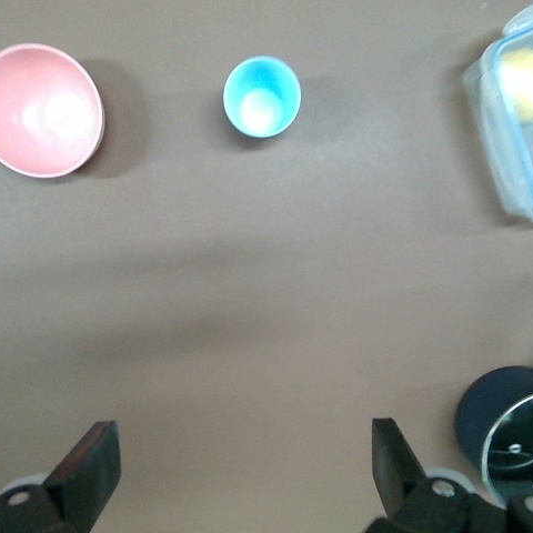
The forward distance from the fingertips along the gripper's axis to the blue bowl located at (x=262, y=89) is 360 millimeters.
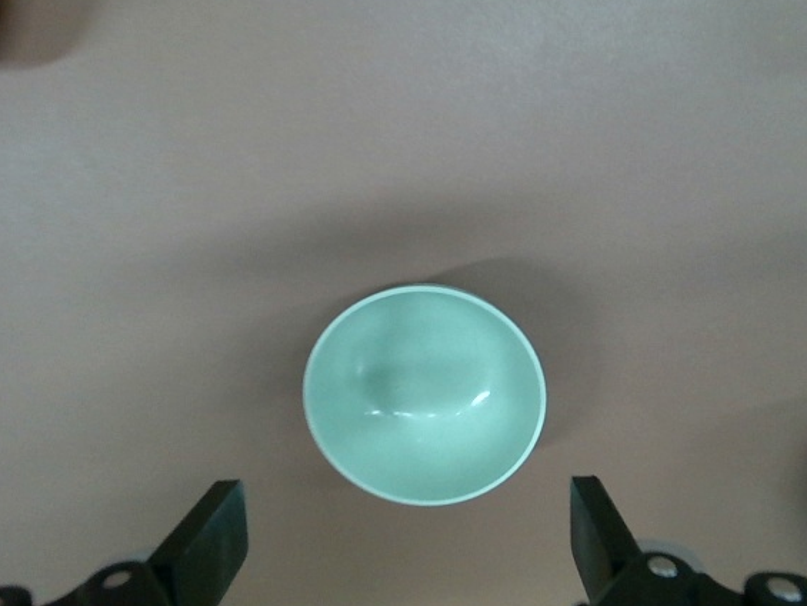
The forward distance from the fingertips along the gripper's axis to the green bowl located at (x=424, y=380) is 192 millimeters.
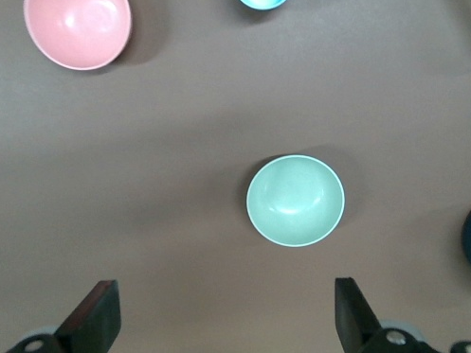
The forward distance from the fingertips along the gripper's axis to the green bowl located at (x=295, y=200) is 388 millimeters.
